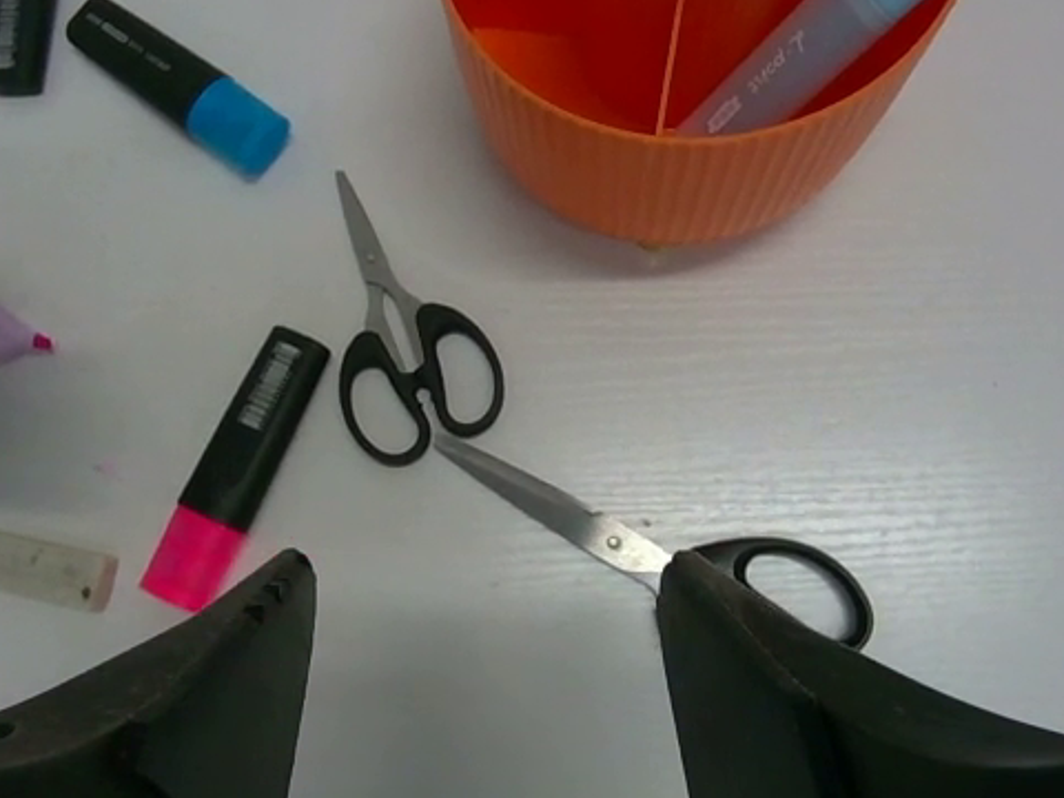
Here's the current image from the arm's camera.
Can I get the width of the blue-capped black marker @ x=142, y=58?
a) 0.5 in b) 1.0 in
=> b)
